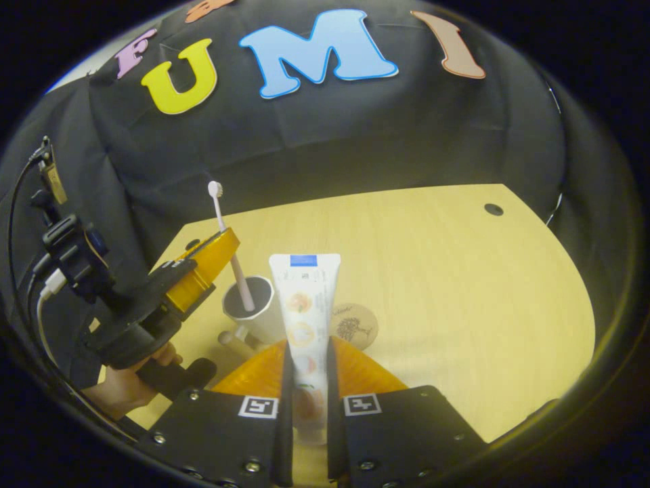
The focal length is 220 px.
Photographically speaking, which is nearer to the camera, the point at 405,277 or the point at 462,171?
the point at 405,277

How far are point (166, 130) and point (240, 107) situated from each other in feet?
1.00

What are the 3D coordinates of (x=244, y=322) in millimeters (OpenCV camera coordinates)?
(-94, 105, 229)

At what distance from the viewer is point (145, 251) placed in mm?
804

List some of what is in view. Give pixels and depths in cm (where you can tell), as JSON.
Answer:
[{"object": "cup", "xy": [252, 308]}, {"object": "coaster", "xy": [356, 325], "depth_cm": 30.3}]

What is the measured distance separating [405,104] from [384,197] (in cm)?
30.0

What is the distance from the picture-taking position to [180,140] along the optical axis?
20.47 inches

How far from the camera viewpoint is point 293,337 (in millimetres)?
117

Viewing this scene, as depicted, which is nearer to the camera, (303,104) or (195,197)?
(303,104)

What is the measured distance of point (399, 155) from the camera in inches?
19.73

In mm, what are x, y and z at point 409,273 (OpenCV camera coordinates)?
(152, 58, 362)

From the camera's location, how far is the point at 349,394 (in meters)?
0.07

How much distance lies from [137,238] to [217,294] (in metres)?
0.78

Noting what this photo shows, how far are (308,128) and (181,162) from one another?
461mm

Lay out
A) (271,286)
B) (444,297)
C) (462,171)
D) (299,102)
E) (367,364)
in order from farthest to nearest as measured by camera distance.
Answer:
(462,171), (299,102), (444,297), (271,286), (367,364)

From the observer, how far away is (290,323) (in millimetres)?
115

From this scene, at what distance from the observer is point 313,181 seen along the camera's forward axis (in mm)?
599

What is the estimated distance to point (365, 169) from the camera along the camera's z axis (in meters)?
0.55
